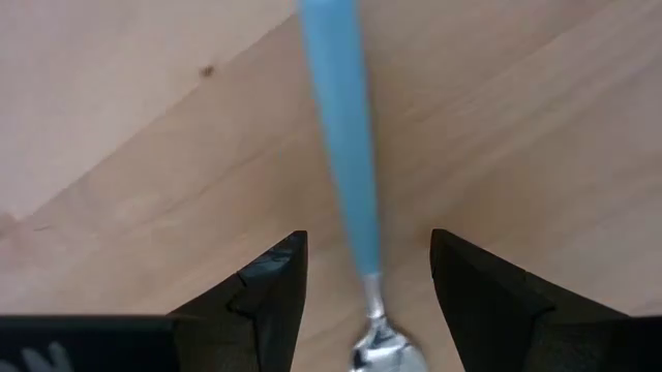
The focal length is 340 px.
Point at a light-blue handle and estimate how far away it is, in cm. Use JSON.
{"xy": [329, 16], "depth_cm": 9.3}
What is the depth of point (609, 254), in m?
0.110
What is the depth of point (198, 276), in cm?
12.2
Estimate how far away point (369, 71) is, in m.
0.100
